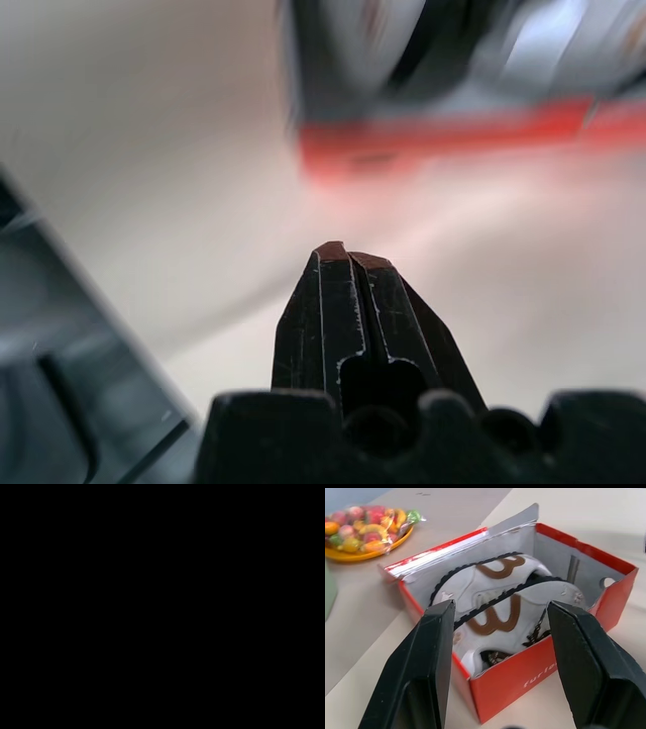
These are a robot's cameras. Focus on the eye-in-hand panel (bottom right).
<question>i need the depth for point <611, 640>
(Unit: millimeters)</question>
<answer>Relative to the camera, point <611, 640> sits at a depth of 70 mm.</answer>
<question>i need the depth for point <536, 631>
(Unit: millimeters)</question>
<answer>Relative to the camera, point <536, 631> sits at a depth of 240 mm.</answer>
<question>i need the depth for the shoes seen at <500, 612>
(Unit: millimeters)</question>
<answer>Relative to the camera, the shoes seen at <500, 612> sits at a depth of 243 mm.</answer>
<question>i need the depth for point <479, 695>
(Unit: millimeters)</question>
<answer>Relative to the camera, point <479, 695> sits at a depth of 185 mm.</answer>
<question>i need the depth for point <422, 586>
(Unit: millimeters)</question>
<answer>Relative to the camera, point <422, 586> sits at a depth of 299 mm.</answer>
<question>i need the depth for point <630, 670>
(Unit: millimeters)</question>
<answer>Relative to the camera, point <630, 670> sits at a depth of 64 mm.</answer>
